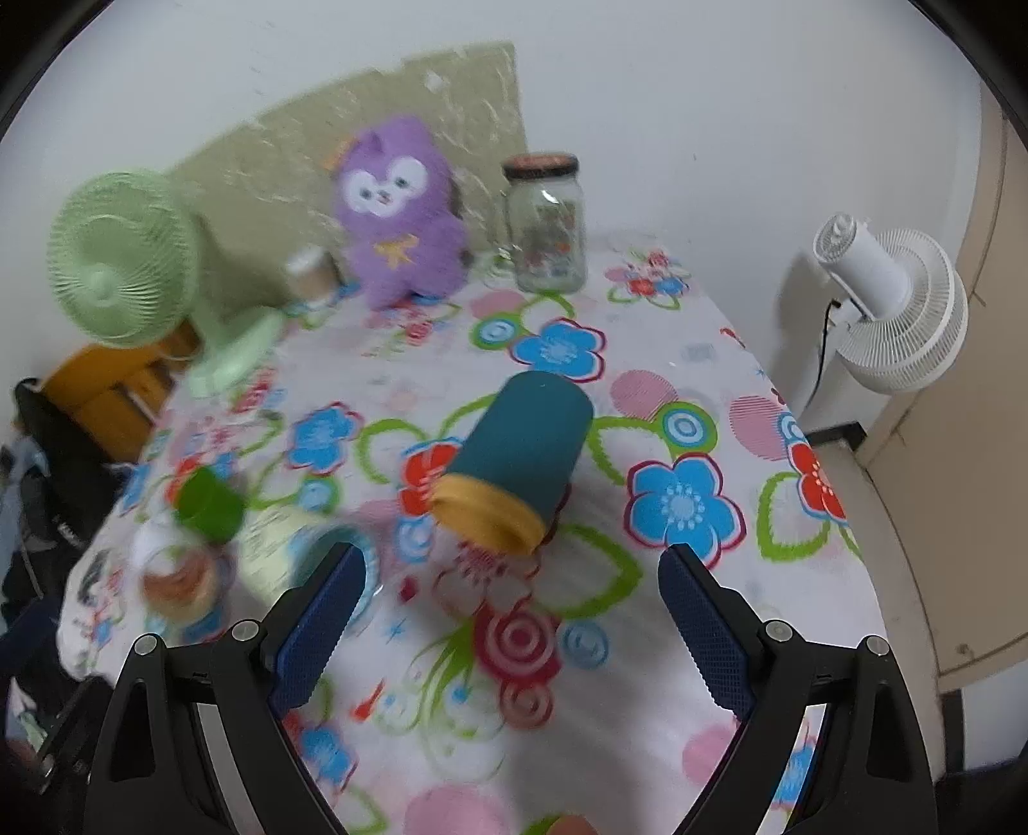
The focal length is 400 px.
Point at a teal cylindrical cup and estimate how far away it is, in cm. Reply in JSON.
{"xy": [498, 494], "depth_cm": 19.3}
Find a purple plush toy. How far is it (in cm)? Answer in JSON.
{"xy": [408, 239], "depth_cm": 36.7}
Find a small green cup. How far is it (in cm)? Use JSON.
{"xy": [209, 505], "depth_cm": 23.4}
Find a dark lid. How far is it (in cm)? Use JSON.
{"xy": [551, 164], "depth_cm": 29.1}
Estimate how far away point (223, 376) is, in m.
0.393
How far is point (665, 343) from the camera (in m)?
0.328
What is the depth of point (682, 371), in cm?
30.4
